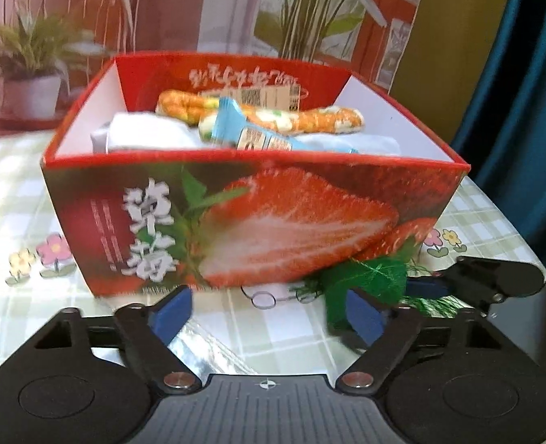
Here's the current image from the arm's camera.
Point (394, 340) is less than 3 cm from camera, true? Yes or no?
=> no
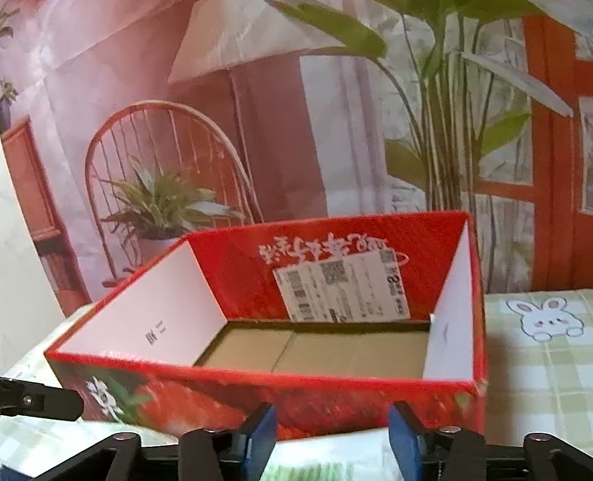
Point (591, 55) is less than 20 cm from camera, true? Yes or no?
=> no
